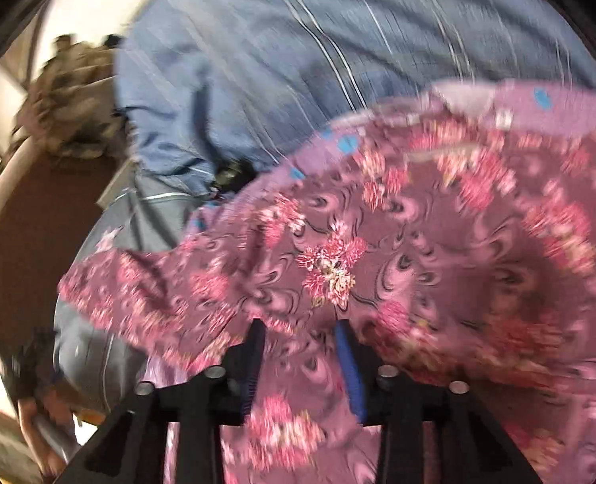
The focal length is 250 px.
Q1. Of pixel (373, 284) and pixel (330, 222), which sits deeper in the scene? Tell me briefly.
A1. Pixel (330, 222), it's more distant.

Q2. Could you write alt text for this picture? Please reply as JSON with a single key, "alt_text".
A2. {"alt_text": "A dark gripper with two fingers reaches toward a pile of clothes, with a floral fabric in front of blue denim."}

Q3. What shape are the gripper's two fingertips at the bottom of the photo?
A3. They are narrow, upright prongs that stick up from wider dark bases.

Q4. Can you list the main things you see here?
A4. I can see a patterned floral fabric, some blue denim, other clothes or cloth behind them, and the two fingers of a gripper.

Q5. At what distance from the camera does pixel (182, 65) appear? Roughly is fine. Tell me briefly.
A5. Looks like 29cm.

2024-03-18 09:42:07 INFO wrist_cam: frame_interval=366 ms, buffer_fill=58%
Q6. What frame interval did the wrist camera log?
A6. 366 ms

